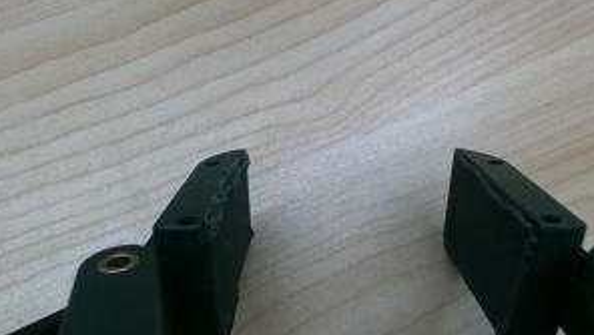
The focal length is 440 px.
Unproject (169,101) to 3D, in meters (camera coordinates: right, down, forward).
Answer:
(-0.037, -0.019, 0.131)

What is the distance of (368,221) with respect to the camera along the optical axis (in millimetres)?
110

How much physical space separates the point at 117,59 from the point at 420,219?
103 mm

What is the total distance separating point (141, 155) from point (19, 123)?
3.8 centimetres

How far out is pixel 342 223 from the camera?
0.360 ft

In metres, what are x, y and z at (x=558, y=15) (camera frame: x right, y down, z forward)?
(0.087, -0.051, 0.143)

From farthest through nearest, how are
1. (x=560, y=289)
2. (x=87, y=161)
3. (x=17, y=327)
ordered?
(x=87, y=161), (x=17, y=327), (x=560, y=289)

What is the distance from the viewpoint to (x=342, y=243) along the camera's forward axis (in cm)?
10.7

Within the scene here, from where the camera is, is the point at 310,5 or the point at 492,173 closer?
the point at 492,173

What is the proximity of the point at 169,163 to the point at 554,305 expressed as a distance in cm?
9.6

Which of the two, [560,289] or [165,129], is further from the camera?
[165,129]

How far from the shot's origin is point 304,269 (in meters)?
0.104

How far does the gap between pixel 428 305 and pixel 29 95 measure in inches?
4.99

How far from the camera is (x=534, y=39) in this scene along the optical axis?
0.453ft

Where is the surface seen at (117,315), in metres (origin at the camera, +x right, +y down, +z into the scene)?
(-0.024, 0.020, 0.058)

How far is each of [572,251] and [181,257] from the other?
62 mm

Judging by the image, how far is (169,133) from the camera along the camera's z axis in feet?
0.411

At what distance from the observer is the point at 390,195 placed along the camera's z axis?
0.371 feet

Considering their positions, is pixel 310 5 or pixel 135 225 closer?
pixel 135 225

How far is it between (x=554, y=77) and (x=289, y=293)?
0.103 meters

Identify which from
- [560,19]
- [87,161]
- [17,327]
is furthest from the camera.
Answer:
[560,19]

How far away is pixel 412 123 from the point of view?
124 millimetres

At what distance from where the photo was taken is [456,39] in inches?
5.47
